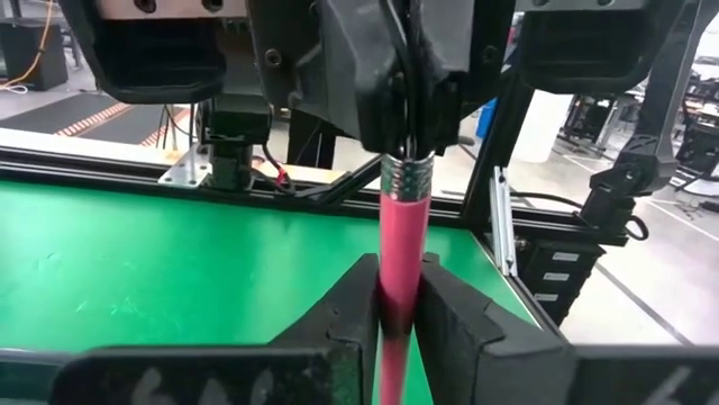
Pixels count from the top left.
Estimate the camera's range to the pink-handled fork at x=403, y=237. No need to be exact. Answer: 3 in.
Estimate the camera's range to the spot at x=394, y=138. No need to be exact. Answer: 3 in.
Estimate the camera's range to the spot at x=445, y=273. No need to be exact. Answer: 4 in.
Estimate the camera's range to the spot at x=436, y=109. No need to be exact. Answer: 3 in.
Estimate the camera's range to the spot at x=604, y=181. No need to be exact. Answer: 27 in.
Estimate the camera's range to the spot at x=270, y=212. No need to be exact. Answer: 24 in.
